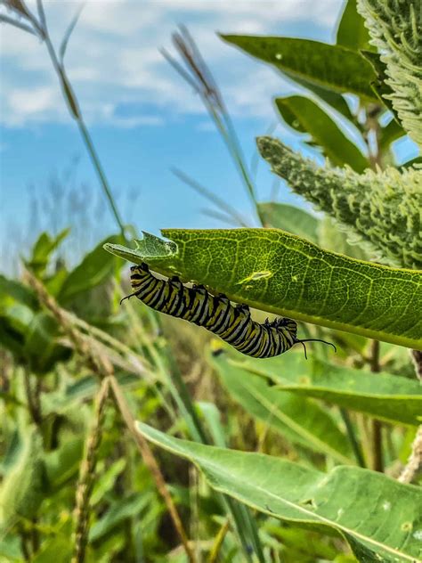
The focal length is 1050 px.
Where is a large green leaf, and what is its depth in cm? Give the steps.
Position in the image: (312, 61)
Endpoints: (223, 35), (374, 79)
Span in pixels = √((374 − 223)² + (79 − 35)²) = 157 px
Real span ≈ 7.0 cm
Distance from the camera = focal length × real span / span in pixels = 1050 × 7.0 / 157 = 46.8 cm
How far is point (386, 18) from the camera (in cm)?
34.8
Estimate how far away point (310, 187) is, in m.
0.372
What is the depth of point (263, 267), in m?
0.332
